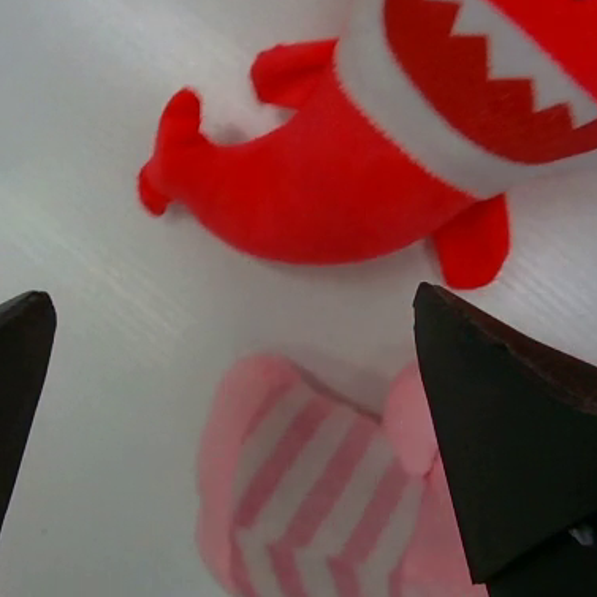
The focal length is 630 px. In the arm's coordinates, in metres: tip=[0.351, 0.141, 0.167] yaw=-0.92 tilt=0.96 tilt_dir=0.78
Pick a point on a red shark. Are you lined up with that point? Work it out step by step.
Red shark: at (540, 22)
Spot straight below the gripper: (301, 285)
Error right in the image ~ 0.082 m
Error up in the image ~ 0.078 m
Image right, in the arm's axes = (cos(yaw), sin(yaw)) = (cos(-0.92), sin(-0.92)) = (0.606, -0.796)
Image up, in the arm's axes = (-sin(yaw), cos(yaw)) = (0.796, 0.606)
Move = error right * image right + error up * image up = 0.082 * (0.606, -0.796) + 0.078 * (0.796, 0.606) = (0.112, -0.018) m
Goal = tip + move = (0.351, 0.141) + (0.112, -0.018) = (0.463, 0.123) m
Distance to move = sqrt(0.112**2 + (-0.018)**2) = 0.113 m
Lined up (within 0.02 m)? 0.113 >= 0.02, so no
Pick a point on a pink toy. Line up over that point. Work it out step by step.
Pink toy: at (325, 501)
Spot straight below the gripper: (301, 285)
Error right in the image ~ 0.014 m
Error up in the image ~ -0.072 m
Image right, in the arm's axes = (cos(yaw), sin(yaw)) = (cos(-0.92), sin(-0.92)) = (0.606, -0.796)
Image up, in the arm's axes = (-sin(yaw), cos(yaw)) = (0.796, 0.606)
Move = error right * image right + error up * image up = 0.014 * (0.606, -0.796) + (-0.072) * (0.796, 0.606) = (-0.049, -0.055) m
Goal = tip + move = (0.351, 0.141) + (-0.049, -0.055) = (0.302, 0.086) m
Distance to move = sqrt((-0.049)**2 + (-0.055)**2) = 0.074 m
Lined up to begin with (within 0.02 m)? 0.074 >= 0.02, so no
